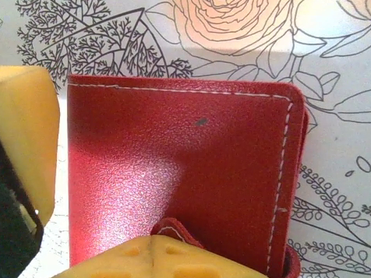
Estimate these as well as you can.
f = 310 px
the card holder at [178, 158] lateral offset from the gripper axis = Right: 0.007 m.
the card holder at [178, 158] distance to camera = 0.084 m.
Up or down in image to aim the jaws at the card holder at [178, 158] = Up.
